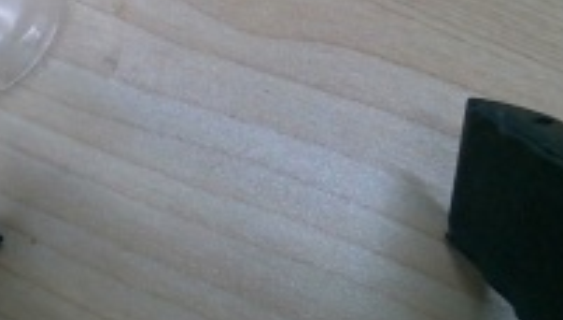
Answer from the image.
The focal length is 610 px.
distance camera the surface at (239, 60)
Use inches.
~4.6 inches

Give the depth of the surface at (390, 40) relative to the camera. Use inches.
~4.9 inches

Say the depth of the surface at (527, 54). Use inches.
~5.1 inches

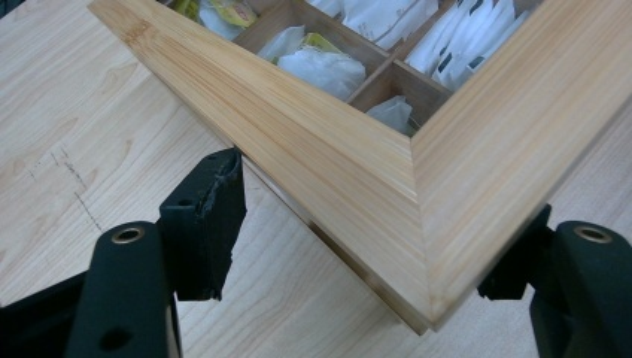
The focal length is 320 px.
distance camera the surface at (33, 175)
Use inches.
~9.8 inches

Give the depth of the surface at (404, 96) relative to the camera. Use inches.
~5.9 inches

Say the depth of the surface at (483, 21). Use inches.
~5.7 inches

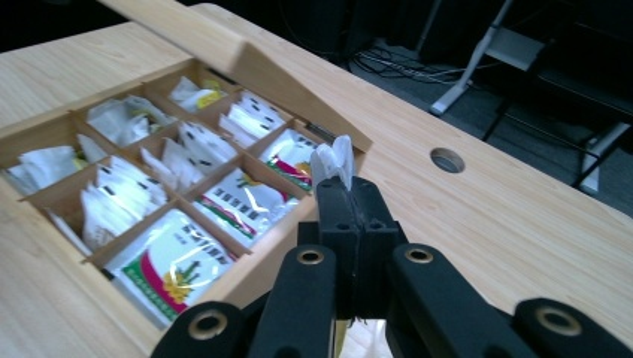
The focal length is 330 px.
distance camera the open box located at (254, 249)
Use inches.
~8.7 inches

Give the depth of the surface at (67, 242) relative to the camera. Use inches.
~7.9 inches

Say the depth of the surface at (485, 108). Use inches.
~73.8 inches

